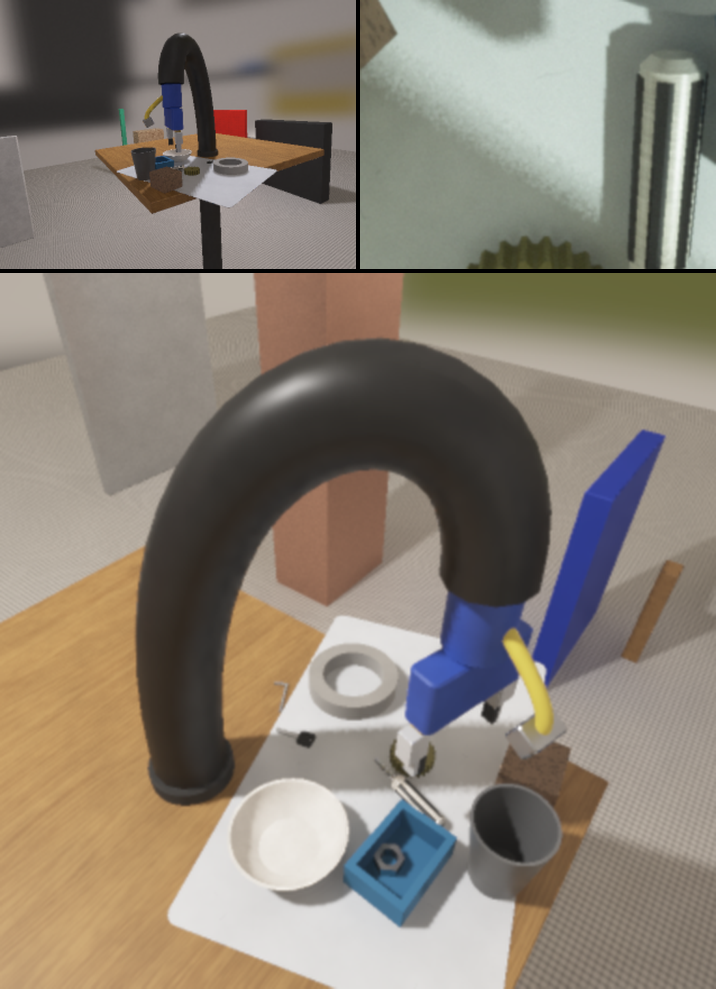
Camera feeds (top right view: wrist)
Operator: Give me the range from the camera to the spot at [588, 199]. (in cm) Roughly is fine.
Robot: About 18 cm
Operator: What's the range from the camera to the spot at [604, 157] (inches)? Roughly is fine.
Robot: About 7 in
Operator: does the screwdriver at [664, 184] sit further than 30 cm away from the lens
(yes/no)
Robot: No
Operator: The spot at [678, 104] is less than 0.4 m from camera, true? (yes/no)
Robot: Yes
